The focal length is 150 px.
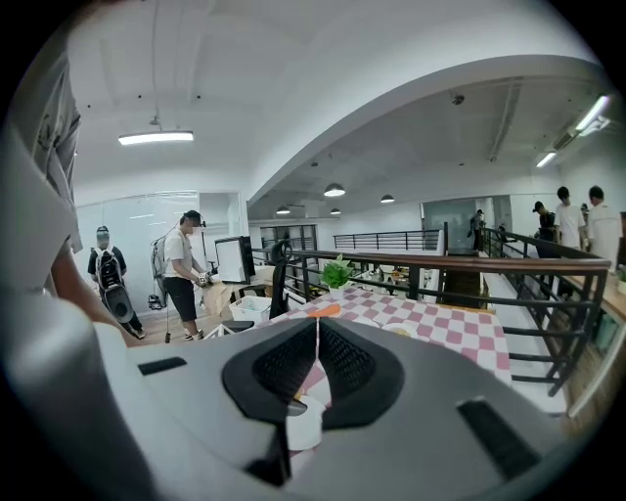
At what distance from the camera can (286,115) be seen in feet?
5.487

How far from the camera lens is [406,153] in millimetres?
3484

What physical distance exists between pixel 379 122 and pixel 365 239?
5228 mm

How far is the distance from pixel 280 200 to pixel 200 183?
11.991ft

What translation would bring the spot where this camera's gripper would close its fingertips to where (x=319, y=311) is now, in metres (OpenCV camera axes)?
(0.021, 0.282, 0.621)

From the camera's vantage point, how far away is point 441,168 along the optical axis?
3.902 metres

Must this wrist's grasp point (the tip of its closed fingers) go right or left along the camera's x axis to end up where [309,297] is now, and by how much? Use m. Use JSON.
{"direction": "left", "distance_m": 0.088}

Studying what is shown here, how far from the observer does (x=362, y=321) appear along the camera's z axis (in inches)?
25.32

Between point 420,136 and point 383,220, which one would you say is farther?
point 383,220

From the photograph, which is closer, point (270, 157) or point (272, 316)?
point (272, 316)

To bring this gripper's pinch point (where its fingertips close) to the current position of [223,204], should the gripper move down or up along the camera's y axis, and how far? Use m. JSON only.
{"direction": "up", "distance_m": 1.089}

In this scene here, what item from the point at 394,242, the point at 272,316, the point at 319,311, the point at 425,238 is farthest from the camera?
the point at 394,242

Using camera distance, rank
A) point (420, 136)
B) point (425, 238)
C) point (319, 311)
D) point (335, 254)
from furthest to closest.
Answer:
point (425, 238) > point (420, 136) > point (335, 254) > point (319, 311)

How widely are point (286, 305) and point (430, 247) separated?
6535 millimetres

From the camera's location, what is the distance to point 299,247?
6952 mm

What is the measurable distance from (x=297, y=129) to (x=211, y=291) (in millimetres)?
2109

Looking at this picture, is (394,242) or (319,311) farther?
(394,242)

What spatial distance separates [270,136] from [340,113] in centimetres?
164.7

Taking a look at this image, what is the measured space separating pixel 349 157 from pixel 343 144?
0.687 meters

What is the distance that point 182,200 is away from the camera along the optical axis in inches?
95.49

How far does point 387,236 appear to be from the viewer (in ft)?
21.077

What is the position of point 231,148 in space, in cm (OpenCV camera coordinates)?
(-200.7, -232.7, 280.1)

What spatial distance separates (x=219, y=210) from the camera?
10.468 feet

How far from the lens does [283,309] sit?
1.057 meters

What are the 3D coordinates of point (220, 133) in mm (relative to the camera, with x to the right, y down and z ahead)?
(-2115, -2500, 2422)

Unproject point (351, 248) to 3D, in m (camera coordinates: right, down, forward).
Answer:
(1.781, 0.048, 7.389)

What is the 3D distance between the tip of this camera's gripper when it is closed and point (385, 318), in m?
0.710
